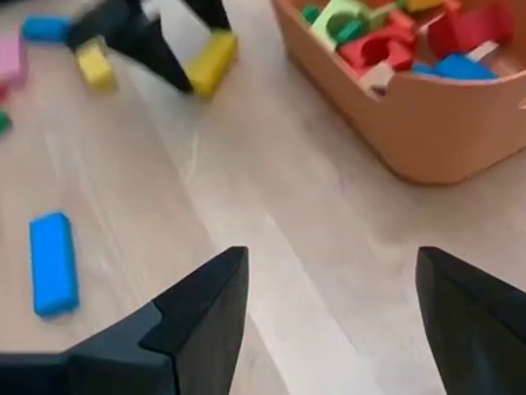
As for the blue block near <55, 274> and the yellow block near <207, 69>, the farther away is the yellow block.
